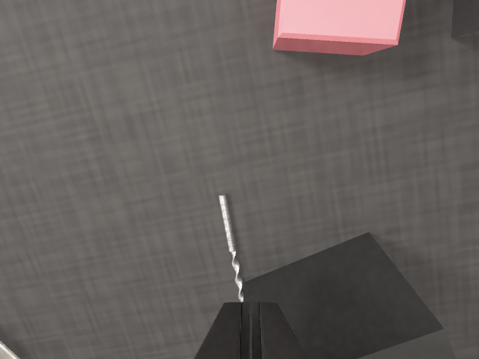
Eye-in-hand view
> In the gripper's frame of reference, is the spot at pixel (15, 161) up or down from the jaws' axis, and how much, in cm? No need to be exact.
up: 3
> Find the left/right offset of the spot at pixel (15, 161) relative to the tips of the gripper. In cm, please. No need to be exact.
left: 10
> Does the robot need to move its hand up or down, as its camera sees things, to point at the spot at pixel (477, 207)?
up
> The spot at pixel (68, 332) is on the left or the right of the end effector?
left
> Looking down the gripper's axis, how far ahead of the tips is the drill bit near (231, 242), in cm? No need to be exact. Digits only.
5
